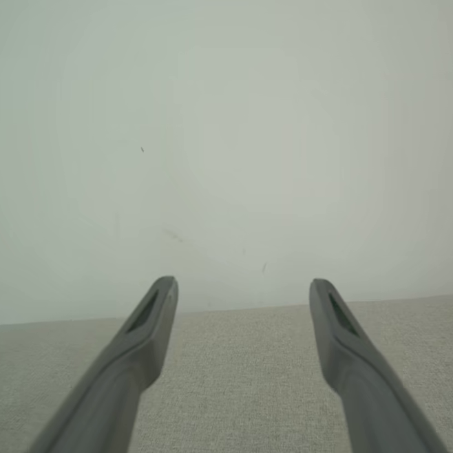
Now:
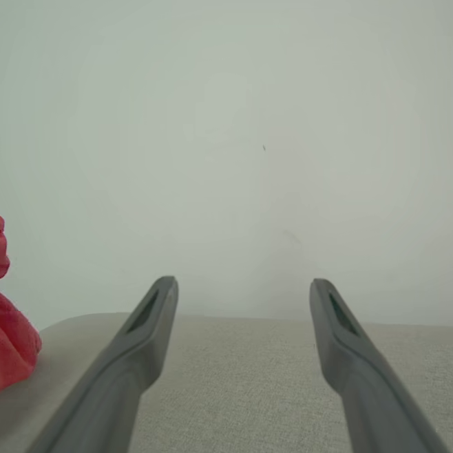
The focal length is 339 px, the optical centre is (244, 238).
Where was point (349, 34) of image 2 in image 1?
[213, 49]
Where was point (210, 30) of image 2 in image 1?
[82, 36]
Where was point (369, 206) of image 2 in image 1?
[243, 204]
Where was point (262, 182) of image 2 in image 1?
[145, 184]
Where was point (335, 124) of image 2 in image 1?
[208, 130]
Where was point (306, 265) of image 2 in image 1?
[193, 261]
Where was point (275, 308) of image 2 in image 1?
hidden
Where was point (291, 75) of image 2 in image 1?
[164, 83]
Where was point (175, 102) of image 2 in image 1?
[50, 105]
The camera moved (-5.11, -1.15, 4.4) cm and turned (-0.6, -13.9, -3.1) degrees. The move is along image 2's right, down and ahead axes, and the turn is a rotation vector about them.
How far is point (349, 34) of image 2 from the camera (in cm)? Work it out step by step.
Same point in image 1: (213, 49)
Lens distortion: small
Without the rotation = (213, 49) rotated by (0.6, 13.9, 3.1) degrees = (306, 43)
Parallax in x = 306 - 349 = -43 px
Pixels from centre = 306 - 244 = 62 px
Depth = (focal length * move right - pixels from centre * move ahead) / parallax = (339 * (-5.11) - 62 * 4.4) / (-43) = (-1732.29 - 272.8) / (-43) = -2005.09 / (-43) = 46.6 cm
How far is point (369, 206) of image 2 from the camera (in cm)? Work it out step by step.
Same point in image 1: (243, 204)
Lens distortion: small
Without the rotation = (243, 204) rotated by (0.6, 13.9, 3.1) degrees = (329, 202)
Parallax in x = 329 - 369 = -40 px
Pixels from centre = 329 - 244 = 85 px
Depth = (focal length * move right - pixels from centre * move ahead) / parallax = (339 * (-5.11) - 85 * 4.4) / (-40) = (-1732.29 - 374) / (-40) = -2106.29 / (-40) = 52.7 cm
